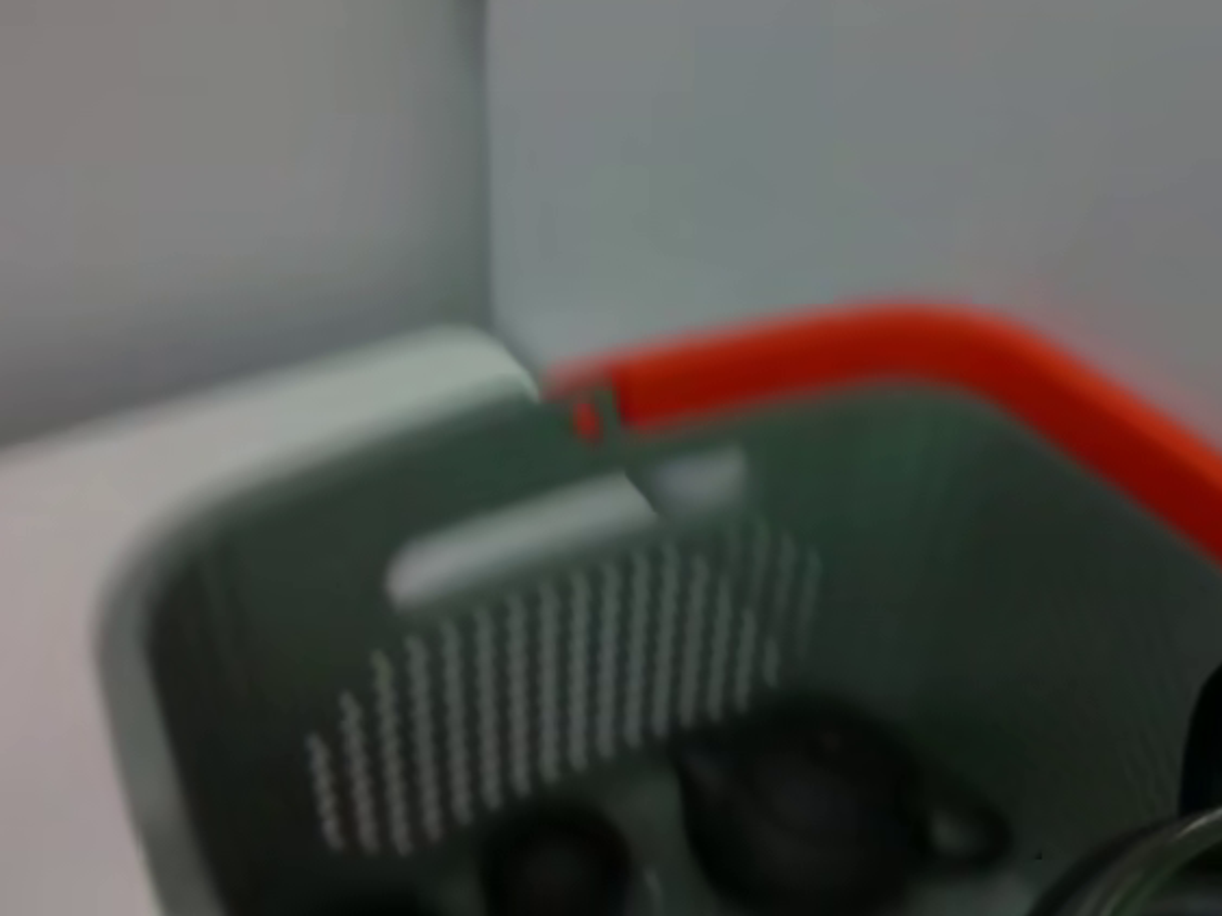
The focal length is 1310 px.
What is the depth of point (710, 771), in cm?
47.0
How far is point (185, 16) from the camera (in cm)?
54.0
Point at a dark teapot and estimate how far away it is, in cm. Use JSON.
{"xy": [817, 819], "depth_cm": 45.8}
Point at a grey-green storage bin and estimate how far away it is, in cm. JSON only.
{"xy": [899, 511], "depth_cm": 45.3}
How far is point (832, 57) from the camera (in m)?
0.459
